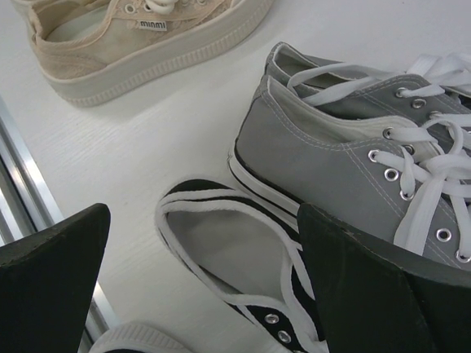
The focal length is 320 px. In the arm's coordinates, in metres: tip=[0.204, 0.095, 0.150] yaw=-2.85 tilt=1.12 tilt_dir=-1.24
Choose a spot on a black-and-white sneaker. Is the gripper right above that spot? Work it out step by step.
Black-and-white sneaker: pixel (236, 245)
Going straight down, the gripper lands at: (215, 231)
Error right in the image: about 0.018 m
Error up in the image: about -0.012 m
Image right, in the arm's axes = (cos(yaw), sin(yaw)) = (cos(-2.85), sin(-2.85)) = (-0.958, -0.287)
Image up, in the arm's axes = (-sin(yaw), cos(yaw)) = (0.287, -0.958)
Move = error right * image right + error up * image up = 0.018 * (-0.958, -0.287) + (-0.012) * (0.287, -0.958) = (-0.021, 0.006) m
New position = tip + move = (0.204, 0.095) + (-0.021, 0.006) = (0.183, 0.101) m
Length of the move = sqrt((-0.021)^2 + 0.006^2) = 0.022 m
Lined up (within 0.02 m)? 0.022 >= 0.02, so no
